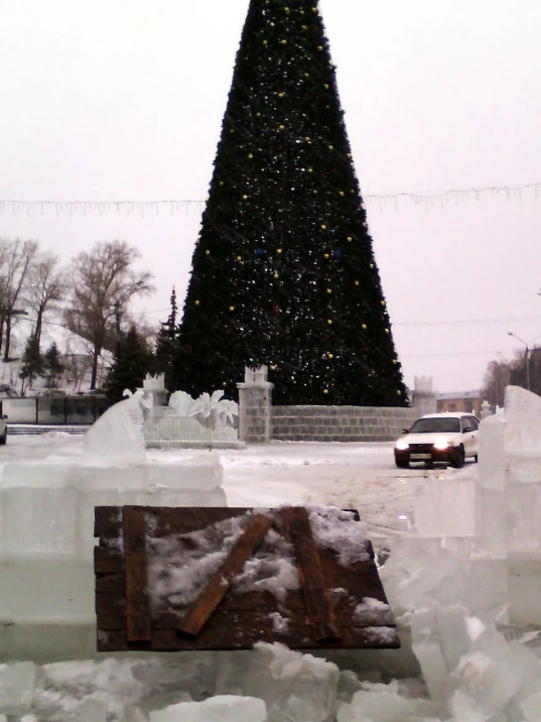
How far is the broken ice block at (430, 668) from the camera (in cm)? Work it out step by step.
Endpoints: (422, 641), (445, 702)
Actual size ≈ 28.6 cm
Size in the image = √((445 - 422)² + (702 - 641)²) = 65 px
Focal length ≈ 860 px
Distance from the camera = focal length · actual size / size in the image = 860 · 28.6 / 65 = 378.4 cm
